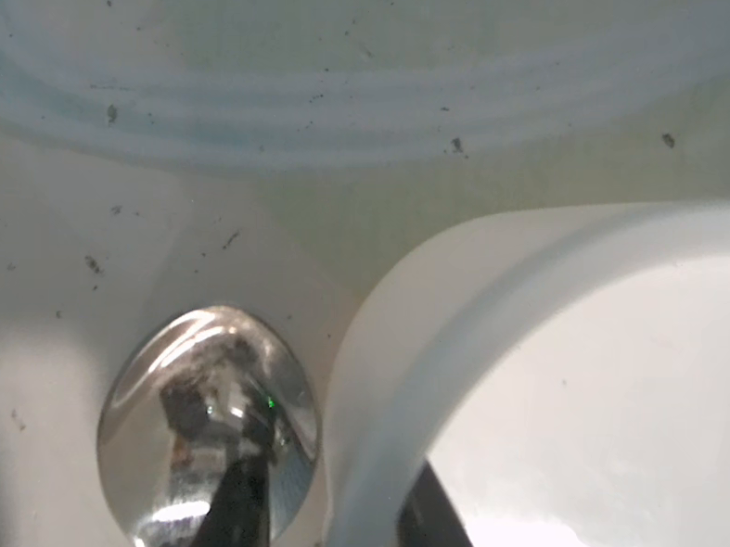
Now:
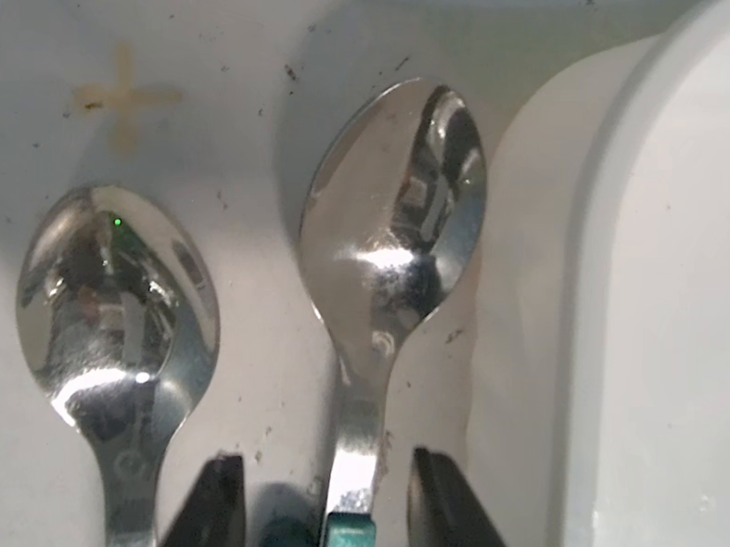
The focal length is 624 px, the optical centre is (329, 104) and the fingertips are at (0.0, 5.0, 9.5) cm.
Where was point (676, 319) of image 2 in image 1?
[579, 516]
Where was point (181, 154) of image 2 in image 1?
out of view
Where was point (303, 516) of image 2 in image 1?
out of view
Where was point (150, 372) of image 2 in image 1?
out of view
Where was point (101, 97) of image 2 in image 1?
out of view
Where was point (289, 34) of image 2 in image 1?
[89, 220]
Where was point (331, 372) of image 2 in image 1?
out of view
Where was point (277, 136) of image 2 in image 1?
[81, 340]
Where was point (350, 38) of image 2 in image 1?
[164, 218]
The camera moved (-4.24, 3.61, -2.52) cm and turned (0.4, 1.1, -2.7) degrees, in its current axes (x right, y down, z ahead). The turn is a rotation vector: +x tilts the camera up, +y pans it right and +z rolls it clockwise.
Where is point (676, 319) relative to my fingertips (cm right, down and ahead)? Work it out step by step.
Match in image 1: (579, 516)
Lens distortion: small
With the camera's turn undone = (579, 516) rotated by (-0.4, -1.1, 2.7) degrees = (547, 530)
Parallax in y = 530 - 319 = 211 px
Pixels from centre = 530 - 104 = 426 px
Depth = (focal length * move down - pixels from centre * move ahead) / parallax = (624 * 3.61 - 426 * (-2.52)) / 211 = (2252.64 - (-1073.52)) / 211 = 3326.16 / 211 = 15.8 cm
Right of the camera: about 8.9 cm
Down from the camera: about 5.0 cm
From the fingertips = (right, down, depth) - fingertips = (8.9, 5.0, 15.8) - (0.0, 5.0, 9.5) = (8.9, 0.0, 6.3) cm
Between the fingers? no
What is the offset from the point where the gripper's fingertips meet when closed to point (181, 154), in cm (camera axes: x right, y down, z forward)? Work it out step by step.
Match in image 1: out of view, so can't triangulate
Estimated depth: about 14.7 cm
Right of the camera = (x - centre x) * depth / focal length = (181 - 329) * 14.7 / 624 = -3.5 cm
Down from the camera = (y - centre y) * depth / focal length = (154 - 104) * 14.7 / 624 = 1.2 cm
From the fingertips = (right, down, depth) - fingertips = (-3.5, 1.2, 14.7) - (0.0, 5.0, 9.5) = (-3.5, -3.8, 5.2) cm
Between the fingers? no
